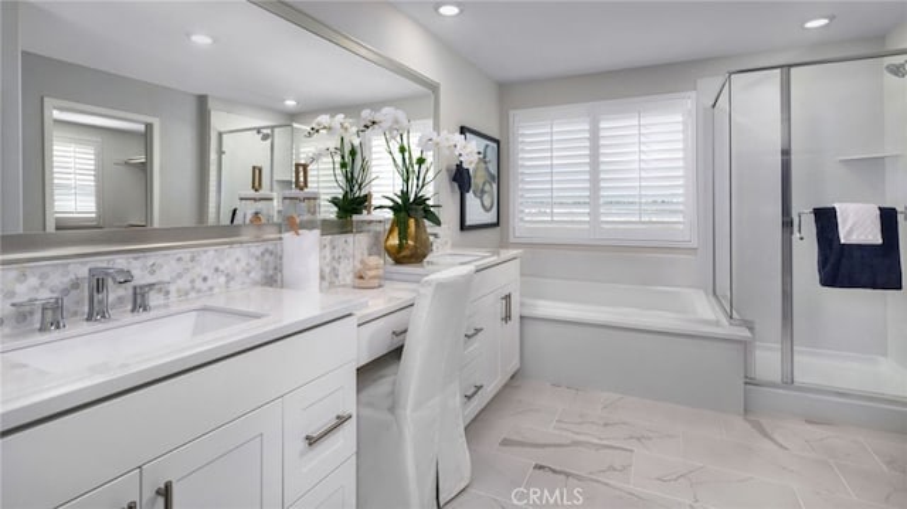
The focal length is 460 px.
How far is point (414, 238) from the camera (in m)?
2.293
